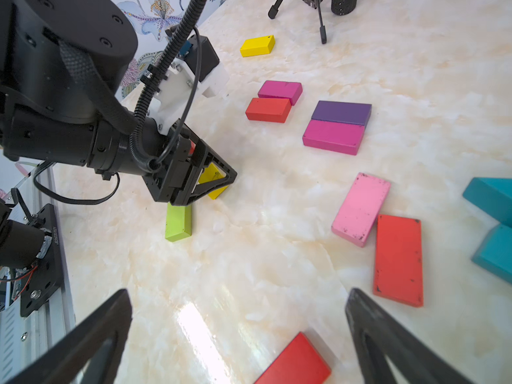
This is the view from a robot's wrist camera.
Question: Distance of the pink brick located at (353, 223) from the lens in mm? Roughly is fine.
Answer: 199mm

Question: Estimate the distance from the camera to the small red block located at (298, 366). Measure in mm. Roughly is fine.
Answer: 165mm

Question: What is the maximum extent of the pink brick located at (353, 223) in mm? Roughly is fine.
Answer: 62mm

